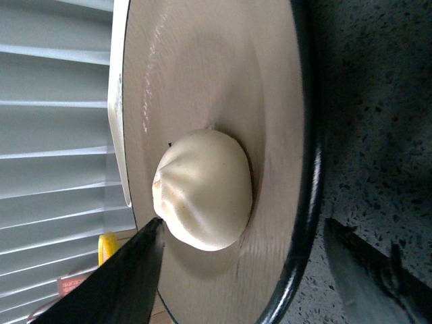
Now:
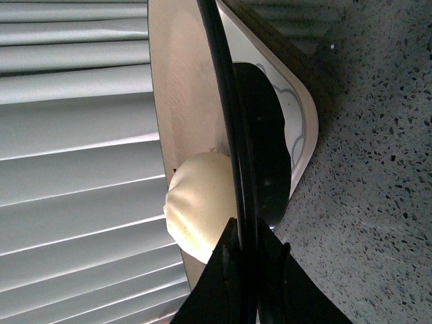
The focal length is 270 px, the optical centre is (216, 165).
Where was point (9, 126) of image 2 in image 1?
out of view
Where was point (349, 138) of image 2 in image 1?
out of view
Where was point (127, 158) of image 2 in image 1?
[48, 77]
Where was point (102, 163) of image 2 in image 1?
[19, 76]
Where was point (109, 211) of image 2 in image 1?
[23, 136]
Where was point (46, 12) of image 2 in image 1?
out of view
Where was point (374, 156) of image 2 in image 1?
out of view
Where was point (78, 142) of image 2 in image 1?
out of view
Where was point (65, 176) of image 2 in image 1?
out of view
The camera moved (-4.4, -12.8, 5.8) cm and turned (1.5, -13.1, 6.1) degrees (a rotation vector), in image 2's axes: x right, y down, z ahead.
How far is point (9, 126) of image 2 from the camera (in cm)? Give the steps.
In image 1: out of view, so can't triangulate
Estimated depth ≈ 45.8 cm
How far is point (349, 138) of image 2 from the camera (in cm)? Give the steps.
In image 1: out of view, so can't triangulate
Estimated depth ≈ 13.8 cm
